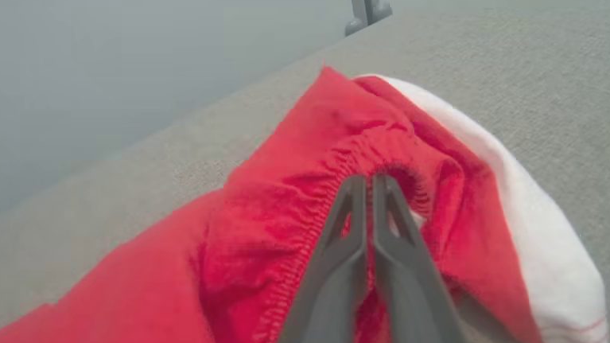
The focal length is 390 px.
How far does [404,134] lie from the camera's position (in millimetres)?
120

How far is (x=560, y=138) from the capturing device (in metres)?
0.176

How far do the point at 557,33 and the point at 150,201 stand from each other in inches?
11.24

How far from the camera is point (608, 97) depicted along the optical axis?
189 millimetres

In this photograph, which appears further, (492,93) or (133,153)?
(133,153)

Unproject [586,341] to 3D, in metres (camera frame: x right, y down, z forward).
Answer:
(0.078, 0.048, 0.097)

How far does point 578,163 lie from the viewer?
163 millimetres

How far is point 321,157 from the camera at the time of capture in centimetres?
12.0

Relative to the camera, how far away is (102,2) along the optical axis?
1.611 ft

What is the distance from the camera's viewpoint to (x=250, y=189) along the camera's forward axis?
0.122m

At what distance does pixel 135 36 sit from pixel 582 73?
506 mm

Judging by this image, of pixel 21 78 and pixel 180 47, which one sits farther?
pixel 180 47

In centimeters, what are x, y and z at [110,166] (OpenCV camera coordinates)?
(-12.0, -0.3, 26.8)

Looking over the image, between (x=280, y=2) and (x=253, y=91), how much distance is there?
1.181 ft

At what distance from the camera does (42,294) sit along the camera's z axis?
192 mm

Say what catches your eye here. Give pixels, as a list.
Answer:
- garment (130, 325)

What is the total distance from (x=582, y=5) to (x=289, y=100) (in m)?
0.244

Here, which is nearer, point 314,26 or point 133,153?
point 133,153
